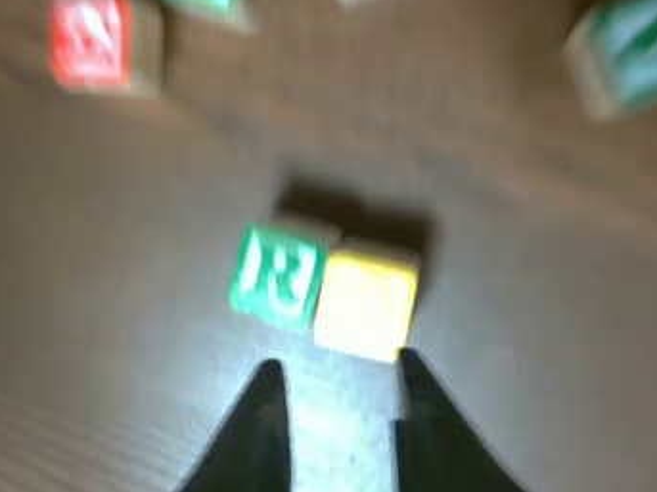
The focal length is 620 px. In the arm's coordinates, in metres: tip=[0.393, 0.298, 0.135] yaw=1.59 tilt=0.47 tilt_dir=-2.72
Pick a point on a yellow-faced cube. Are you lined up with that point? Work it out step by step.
Yellow-faced cube: at (370, 286)
Where the gripper would land: (390, 289)
Error right in the picture ≈ -0.006 m
Error up in the picture ≈ 0.000 m
Picture right, in the arm's axes = (cos(yaw), sin(yaw)) = (cos(1.59), sin(1.59)) = (-0.019, 1.000)
Picture up, in the arm's axes = (-sin(yaw), cos(yaw)) = (-1.000, -0.019)
Move = error right * picture right + error up * picture up = -0.006 * (-0.019, 1.000) + 0.000 * (-1.000, -0.019) = (0.000, -0.006) m
Goal = tip + move = (0.393, 0.298) + (0.000, -0.006) = (0.393, 0.292) m
Distance to move = sqrt(0.000^2 + (-0.006)^2) = 0.006 m
Lined up (within 0.02 m)? 0.006 < 0.02, so yes
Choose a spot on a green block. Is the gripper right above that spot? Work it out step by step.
Green block: at (280, 268)
Where the gripper would land: (390, 289)
Error right in the picture ≈ -0.037 m
Error up in the picture ≈ 0.005 m
Picture right, in the arm's axes = (cos(yaw), sin(yaw)) = (cos(1.59), sin(1.59)) = (-0.019, 1.000)
Picture up, in the arm's axes = (-sin(yaw), cos(yaw)) = (-1.000, -0.019)
Move = error right * picture right + error up * picture up = -0.037 * (-0.019, 1.000) + 0.005 * (-1.000, -0.019) = (-0.004, -0.037) m
Goal = tip + move = (0.393, 0.298) + (-0.004, -0.037) = (0.389, 0.261) m
Distance to move = sqrt((-0.004)^2 + (-0.037)^2) = 0.037 m
Lined up (within 0.02 m)? 0.037 >= 0.02, so no
